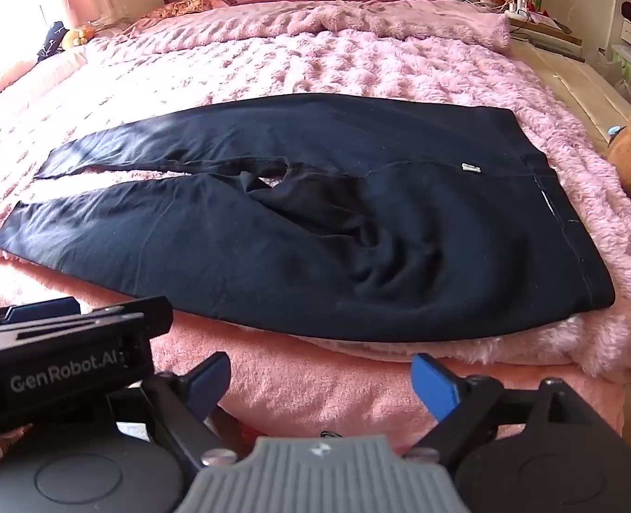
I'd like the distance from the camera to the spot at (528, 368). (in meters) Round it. 0.24
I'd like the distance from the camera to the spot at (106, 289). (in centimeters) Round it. 36
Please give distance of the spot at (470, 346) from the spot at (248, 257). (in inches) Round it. 8
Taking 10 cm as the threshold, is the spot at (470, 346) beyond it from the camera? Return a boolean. True
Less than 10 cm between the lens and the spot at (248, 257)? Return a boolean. False
